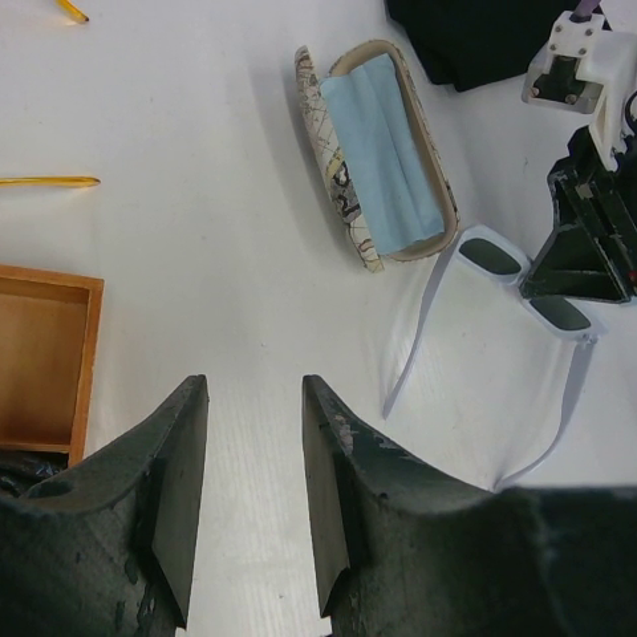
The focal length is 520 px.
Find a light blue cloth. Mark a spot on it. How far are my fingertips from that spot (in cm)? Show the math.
Where the fingertips would meet: pixel (251, 384), depth ≈ 14.9 cm
Light blue cloth: pixel (365, 105), depth ≈ 37.4 cm
Forward = object depth - fingertip depth = 37.4 - 14.9 = 22.5 cm
Right of the fingertips ≈ 7.9 cm
Down from the fingertips ≈ -17.3 cm
Straight-line distance = √(forward² + right² + down²) = √(22.5² + 7.9² + (-17.3)²) = 29.5 cm
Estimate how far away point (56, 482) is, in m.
0.07
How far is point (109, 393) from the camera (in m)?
0.31
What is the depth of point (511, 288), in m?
0.42
